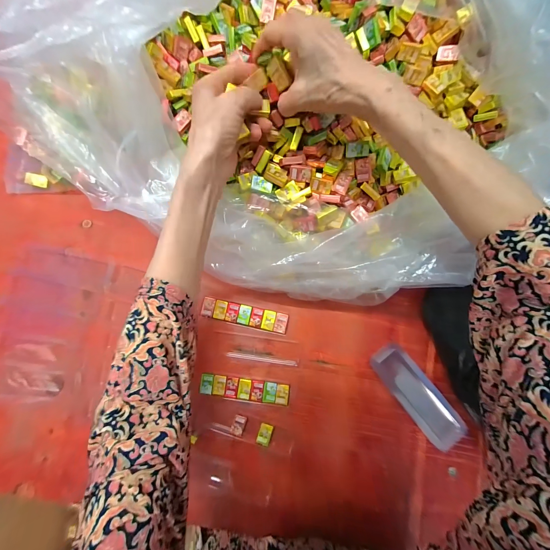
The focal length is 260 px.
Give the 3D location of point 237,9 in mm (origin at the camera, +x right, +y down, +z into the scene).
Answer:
(-46, -329, 320)

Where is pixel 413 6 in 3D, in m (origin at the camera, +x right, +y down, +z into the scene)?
(0.161, -0.311, 0.299)

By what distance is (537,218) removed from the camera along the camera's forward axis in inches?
6.84

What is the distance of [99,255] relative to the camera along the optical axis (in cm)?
36.9

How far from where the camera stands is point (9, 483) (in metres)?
0.344

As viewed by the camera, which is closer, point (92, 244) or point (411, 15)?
point (411, 15)

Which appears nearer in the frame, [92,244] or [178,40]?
[178,40]

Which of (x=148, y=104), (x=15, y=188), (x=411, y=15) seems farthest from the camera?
(x=15, y=188)

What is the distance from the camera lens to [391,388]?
13.37 inches

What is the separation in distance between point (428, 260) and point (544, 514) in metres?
0.182

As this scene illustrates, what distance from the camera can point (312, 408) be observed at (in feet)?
1.144

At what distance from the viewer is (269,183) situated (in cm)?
30.1

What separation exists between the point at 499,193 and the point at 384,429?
306mm

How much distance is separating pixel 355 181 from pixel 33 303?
0.460 m

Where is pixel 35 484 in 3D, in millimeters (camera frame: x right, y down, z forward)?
(-322, 281, 347)

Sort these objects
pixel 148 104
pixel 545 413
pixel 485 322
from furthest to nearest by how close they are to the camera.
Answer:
pixel 148 104, pixel 485 322, pixel 545 413

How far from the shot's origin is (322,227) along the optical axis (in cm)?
30.4

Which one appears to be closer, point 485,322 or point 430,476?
point 485,322

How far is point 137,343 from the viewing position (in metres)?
0.210

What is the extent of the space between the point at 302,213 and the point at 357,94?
12.6 centimetres

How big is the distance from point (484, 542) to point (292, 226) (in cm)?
30.4

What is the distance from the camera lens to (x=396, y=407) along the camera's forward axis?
33.8 centimetres

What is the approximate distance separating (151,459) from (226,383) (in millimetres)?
154
